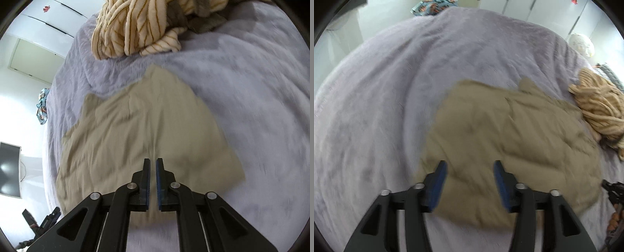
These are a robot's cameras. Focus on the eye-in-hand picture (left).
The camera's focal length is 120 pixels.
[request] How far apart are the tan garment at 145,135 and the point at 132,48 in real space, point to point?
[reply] Straight line: 25.4 centimeters.
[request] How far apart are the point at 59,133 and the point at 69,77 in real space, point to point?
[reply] Straight line: 40.2 centimeters.
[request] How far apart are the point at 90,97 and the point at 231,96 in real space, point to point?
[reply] Straight line: 29.6 centimeters.
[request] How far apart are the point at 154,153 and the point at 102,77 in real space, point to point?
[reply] Straight line: 37.4 centimeters.
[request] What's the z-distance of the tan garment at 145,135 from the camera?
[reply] The depth is 15.5 centimeters.
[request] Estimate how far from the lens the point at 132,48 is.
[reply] Its depth is about 25.9 centimeters.
